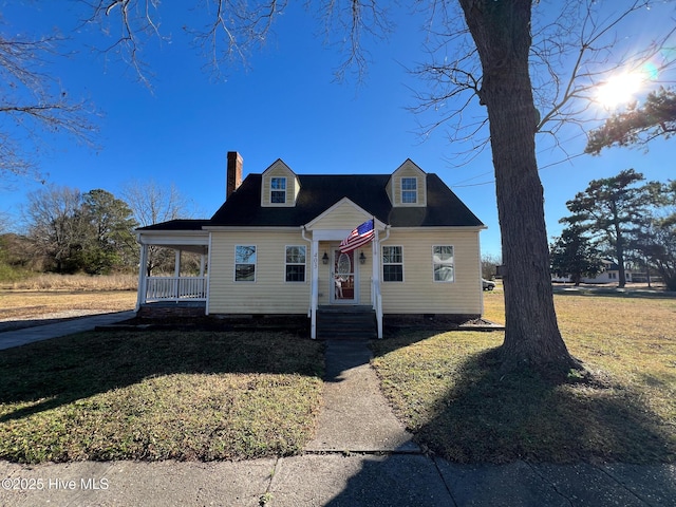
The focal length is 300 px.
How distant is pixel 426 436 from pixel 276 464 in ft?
5.39

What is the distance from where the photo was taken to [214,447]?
10.1 feet

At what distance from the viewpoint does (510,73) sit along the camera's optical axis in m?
5.64

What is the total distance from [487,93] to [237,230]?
8527mm

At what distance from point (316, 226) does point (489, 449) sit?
7.87 meters

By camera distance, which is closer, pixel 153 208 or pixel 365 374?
pixel 365 374

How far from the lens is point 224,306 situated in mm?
10742

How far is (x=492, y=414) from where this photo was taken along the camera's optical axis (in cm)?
382

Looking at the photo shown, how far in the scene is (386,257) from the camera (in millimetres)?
10922

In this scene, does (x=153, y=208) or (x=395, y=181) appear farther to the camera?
(x=153, y=208)

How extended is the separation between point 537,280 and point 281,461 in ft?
16.3

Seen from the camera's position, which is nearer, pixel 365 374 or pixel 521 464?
pixel 521 464

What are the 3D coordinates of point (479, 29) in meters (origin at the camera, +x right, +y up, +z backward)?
(2.72, 4.34, -5.84)

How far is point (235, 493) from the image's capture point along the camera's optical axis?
251cm

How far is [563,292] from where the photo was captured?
2995 cm

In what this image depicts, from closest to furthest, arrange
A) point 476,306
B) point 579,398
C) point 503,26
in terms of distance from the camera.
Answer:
point 579,398
point 503,26
point 476,306

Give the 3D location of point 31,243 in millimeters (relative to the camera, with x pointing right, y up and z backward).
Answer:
(-37237, 1218, -36656)

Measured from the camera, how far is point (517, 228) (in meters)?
5.54

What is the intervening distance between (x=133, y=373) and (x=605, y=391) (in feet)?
25.2

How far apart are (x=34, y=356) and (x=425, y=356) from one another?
8.49m

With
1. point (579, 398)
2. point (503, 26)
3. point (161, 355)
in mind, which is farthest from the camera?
point (161, 355)

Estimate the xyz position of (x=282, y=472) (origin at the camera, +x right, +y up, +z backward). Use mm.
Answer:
(-510, -2017, -2779)

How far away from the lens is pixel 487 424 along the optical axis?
358 cm
